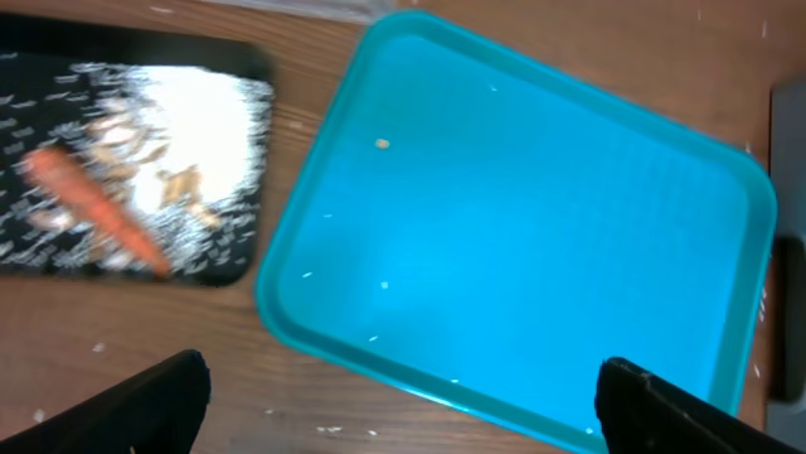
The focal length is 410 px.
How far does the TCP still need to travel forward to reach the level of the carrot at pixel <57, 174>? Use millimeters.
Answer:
199 millimeters or so.
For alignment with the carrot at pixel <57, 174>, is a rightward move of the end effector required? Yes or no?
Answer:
no
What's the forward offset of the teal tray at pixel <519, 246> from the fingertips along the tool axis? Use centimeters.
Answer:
Close to 24.0 centimeters.
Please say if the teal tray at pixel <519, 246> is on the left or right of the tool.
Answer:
That's right.
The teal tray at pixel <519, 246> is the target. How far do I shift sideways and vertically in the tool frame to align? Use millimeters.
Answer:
Shift 99 millimeters right and 97 millimeters down.
